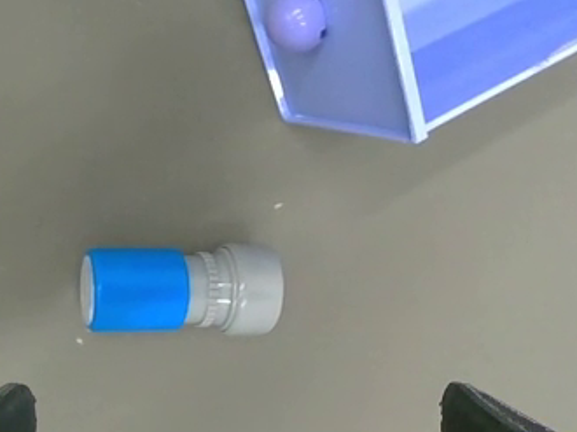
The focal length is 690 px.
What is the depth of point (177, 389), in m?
0.261
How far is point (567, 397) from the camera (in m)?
0.368
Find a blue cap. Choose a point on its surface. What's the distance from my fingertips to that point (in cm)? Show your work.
Where the fingertips would meet: pixel (236, 403), depth ≈ 14.9 cm
Blue cap: pixel (135, 287), depth ≈ 21.6 cm
Ahead = object depth − fingertip depth = 21.6 − 14.9 = 6.7 cm
Right of the fingertips ≈ -3.3 cm
Down from the fingertips ≈ -2.7 cm
Total distance = √(ahead² + right² + down²) = √(6.7² + (-3.3)² + (-2.7)²) = 7.9 cm
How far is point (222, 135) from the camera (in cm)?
24.3
